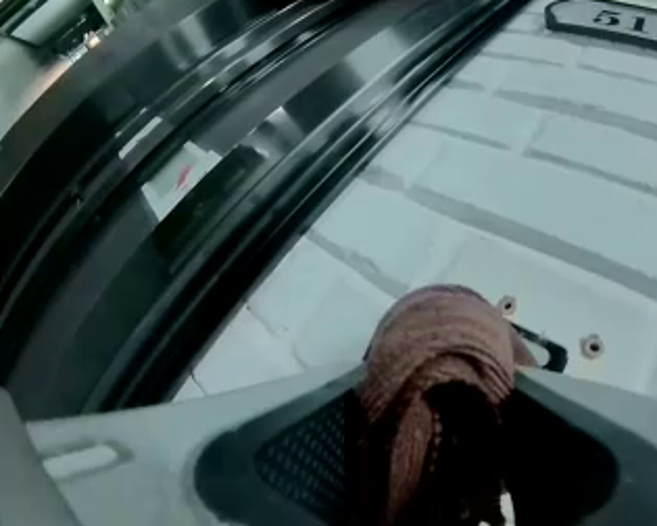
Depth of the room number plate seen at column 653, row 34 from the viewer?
15.2 cm
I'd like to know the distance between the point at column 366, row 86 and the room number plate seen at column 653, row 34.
31.7 cm
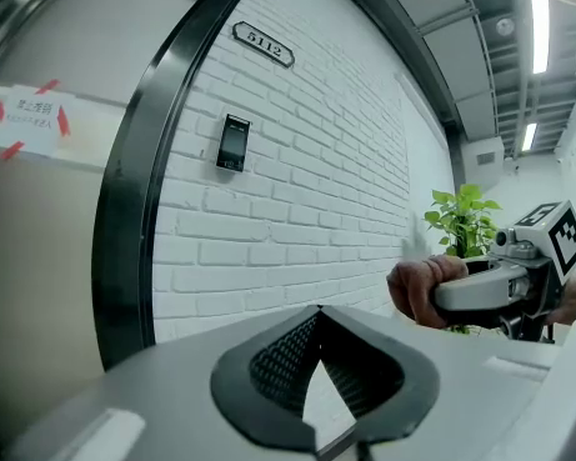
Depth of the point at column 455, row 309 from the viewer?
12.8 cm
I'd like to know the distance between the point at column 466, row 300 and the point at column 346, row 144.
80.8 cm
